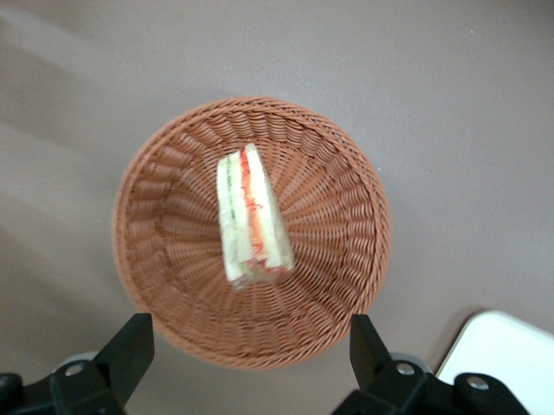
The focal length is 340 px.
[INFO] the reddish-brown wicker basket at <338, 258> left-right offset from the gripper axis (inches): 3 right
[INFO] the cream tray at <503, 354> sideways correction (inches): 12 right
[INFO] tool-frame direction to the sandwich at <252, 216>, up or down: up
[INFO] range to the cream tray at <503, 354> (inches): 17
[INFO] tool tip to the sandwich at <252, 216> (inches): 6
